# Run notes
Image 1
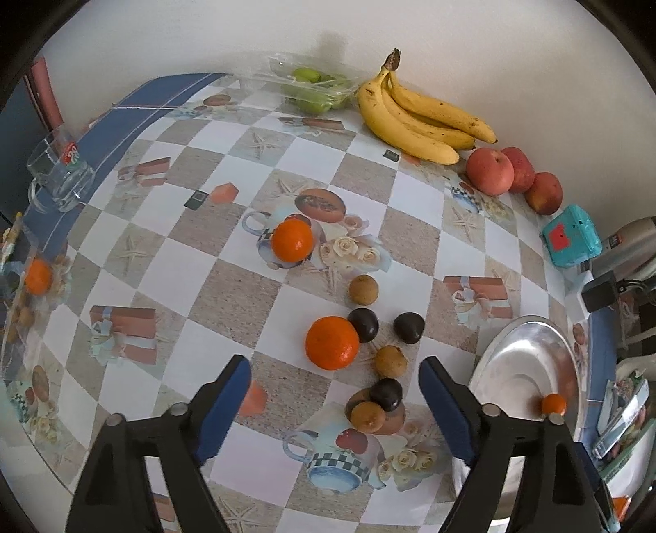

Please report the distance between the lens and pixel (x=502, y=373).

8.4 inches.

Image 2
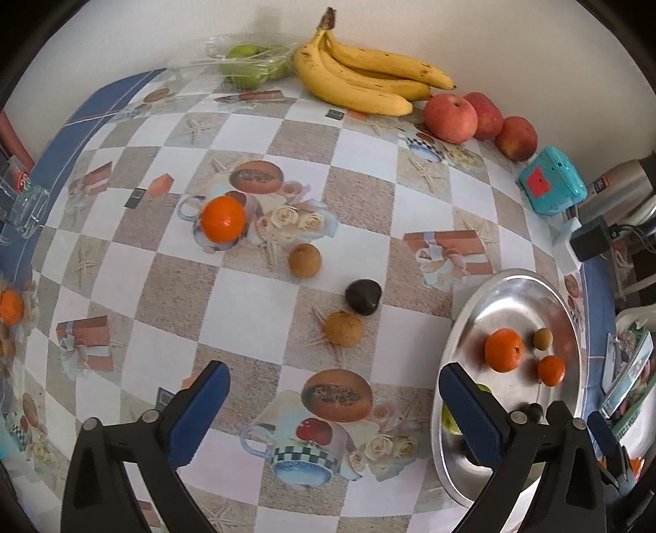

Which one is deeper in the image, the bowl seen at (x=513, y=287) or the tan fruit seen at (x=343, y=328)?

The bowl.

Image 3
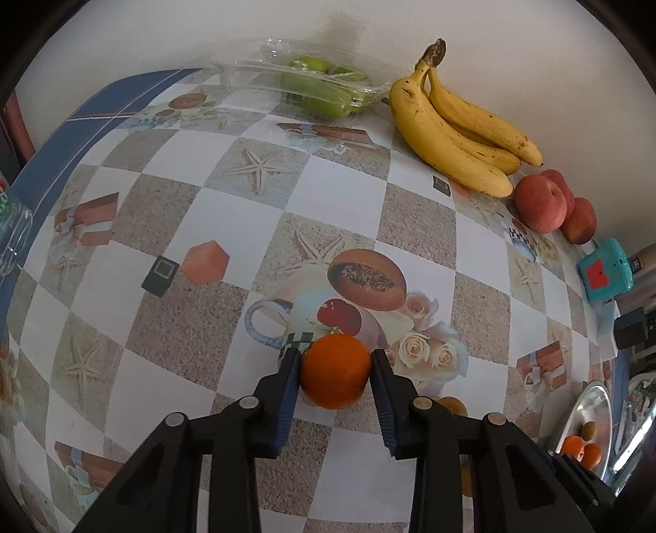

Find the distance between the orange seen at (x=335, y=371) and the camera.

4.0 inches.

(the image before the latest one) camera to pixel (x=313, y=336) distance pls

7.2 inches.

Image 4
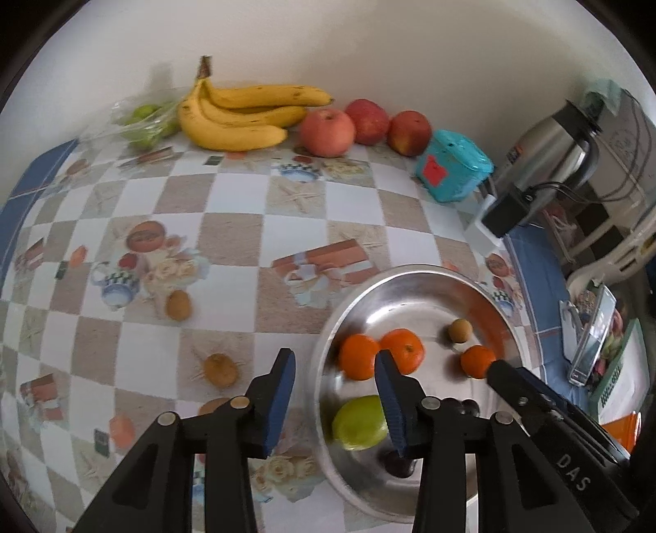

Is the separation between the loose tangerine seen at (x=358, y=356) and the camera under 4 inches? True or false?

False.

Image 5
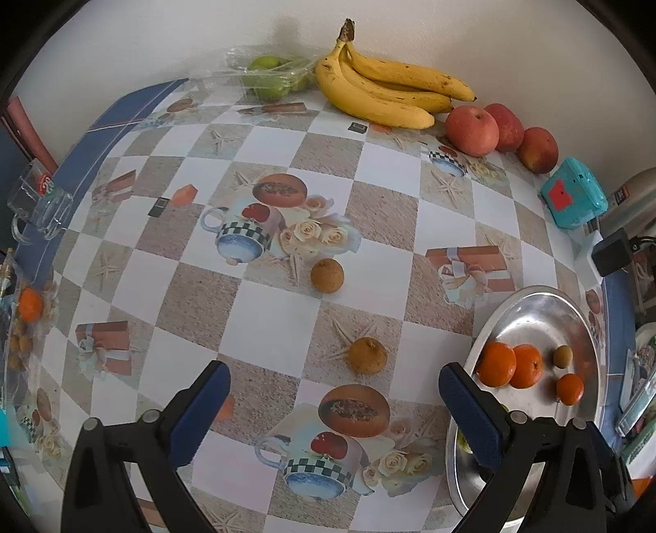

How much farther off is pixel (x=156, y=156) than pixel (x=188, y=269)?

1.4 inches.

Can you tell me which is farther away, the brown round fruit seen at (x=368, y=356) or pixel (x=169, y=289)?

Pixel (x=169, y=289).

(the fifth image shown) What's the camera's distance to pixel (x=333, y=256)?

8.1 inches.

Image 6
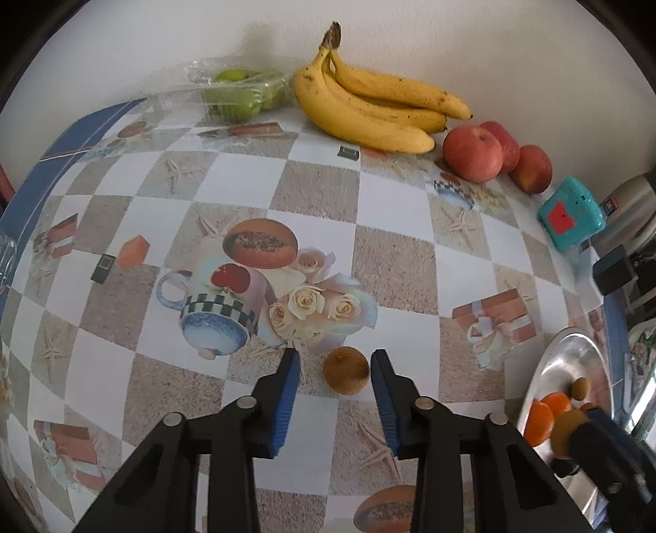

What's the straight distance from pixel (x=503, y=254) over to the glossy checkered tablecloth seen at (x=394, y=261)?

5.1 inches.

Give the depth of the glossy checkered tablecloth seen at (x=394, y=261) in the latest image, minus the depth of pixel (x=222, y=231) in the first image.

-1.7 inches.

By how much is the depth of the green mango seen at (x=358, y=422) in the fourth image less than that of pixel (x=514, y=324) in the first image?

1.7 inches.

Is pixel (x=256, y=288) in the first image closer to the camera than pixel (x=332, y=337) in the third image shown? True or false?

False.

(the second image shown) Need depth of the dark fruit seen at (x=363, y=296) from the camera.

7.0 inches.

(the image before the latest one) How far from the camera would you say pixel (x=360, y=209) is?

8.7 inches.

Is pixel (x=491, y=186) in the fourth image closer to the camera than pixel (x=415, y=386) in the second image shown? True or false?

False.

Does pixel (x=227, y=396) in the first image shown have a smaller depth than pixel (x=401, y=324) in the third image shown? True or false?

True.

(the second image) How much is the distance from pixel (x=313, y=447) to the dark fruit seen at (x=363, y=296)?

4.7 inches.

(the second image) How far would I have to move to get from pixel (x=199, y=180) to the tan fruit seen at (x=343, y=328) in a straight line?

7.6 inches.

